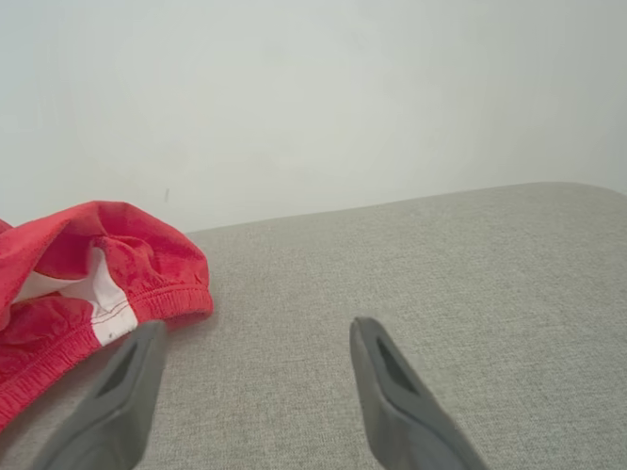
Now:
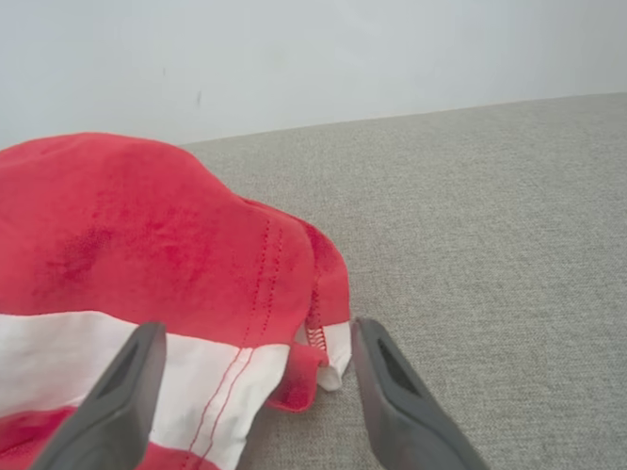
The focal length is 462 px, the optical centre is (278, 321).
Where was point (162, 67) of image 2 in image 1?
[132, 169]
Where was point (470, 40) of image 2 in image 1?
[400, 142]
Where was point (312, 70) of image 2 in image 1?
[265, 169]
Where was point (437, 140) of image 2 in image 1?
[366, 237]
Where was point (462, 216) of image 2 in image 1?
[380, 307]
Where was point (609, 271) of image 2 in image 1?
[494, 352]
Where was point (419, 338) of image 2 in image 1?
[340, 416]
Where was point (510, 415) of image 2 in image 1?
out of view
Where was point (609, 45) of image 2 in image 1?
[520, 141]
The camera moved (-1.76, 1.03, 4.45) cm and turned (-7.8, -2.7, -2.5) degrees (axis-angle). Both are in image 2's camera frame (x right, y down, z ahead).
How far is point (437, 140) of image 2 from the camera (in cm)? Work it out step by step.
Match in image 1: (366, 237)
Lens distortion: small
Corrected for the turn = (366, 237) rotated by (7.8, 2.7, 2.5) degrees = (397, 173)
Disparity in x = 397 - 437 = -40 px
Pixels from centre = 397 - 278 = 119 px
Depth = (focal length * move right - pixels from centre * move ahead) / disparity = (462 * (-1.76) - 119 * 4.45) / (-40) = (-813.12 - 529.55) / (-40) = -1342.67 / (-40) = 33.6 cm
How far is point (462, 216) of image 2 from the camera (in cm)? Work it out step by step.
Match in image 1: (380, 307)
Lens distortion: small
Corrected for the turn = (380, 307) rotated by (7.8, 2.7, 2.5) degrees = (407, 248)
Disparity in x = 407 - 462 = -55 px
Pixels from centre = 407 - 278 = 129 px
Depth = (focal length * move right - pixels from centre * move ahead) / disparity = (462 * (-1.76) - 129 * 4.45) / (-55) = (-813.12 - 574.05) / (-55) = -1387.17 / (-55) = 25.2 cm
